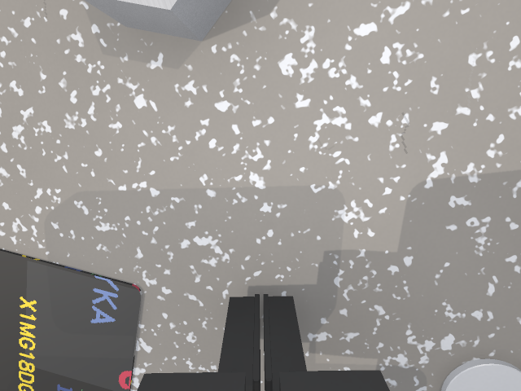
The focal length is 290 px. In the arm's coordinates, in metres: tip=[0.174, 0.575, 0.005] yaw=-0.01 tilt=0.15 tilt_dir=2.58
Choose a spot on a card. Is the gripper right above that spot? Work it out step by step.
Card: pixel (65, 327)
Where the gripper would land: (262, 314)
Error right in the picture ~ -0.060 m
Error up in the picture ~ -0.008 m
Picture right, in the arm's axes = (cos(yaw), sin(yaw)) = (cos(-0.01), sin(-0.01)) = (1.000, -0.010)
Picture up, in the arm's axes = (-sin(yaw), cos(yaw)) = (0.010, 1.000)
Move = error right * picture right + error up * picture up = -0.060 * (1.000, -0.010) + (-0.008) * (0.010, 1.000) = (-0.060, -0.007) m
Target = tip + move = (0.174, 0.575) + (-0.060, -0.007) = (0.114, 0.568) m
Distance to move = sqrt((-0.060)**2 + (-0.007)**2) = 0.060 m
Lined up (within 0.02 m)? 0.060 >= 0.02, so no
